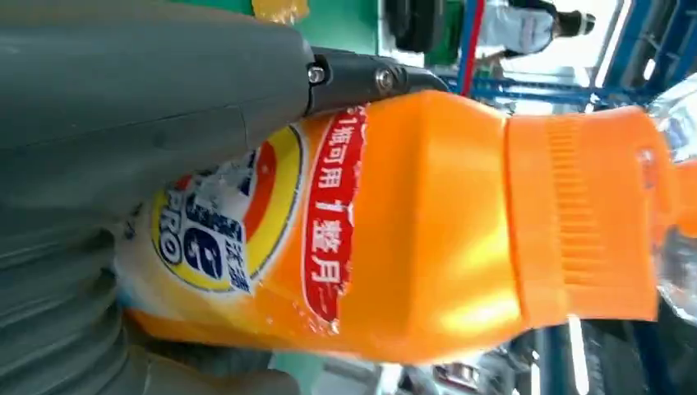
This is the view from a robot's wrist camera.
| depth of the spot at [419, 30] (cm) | 84.5 |
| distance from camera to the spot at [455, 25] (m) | 2.138 |
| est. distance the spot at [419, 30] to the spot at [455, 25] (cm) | 152.1 |
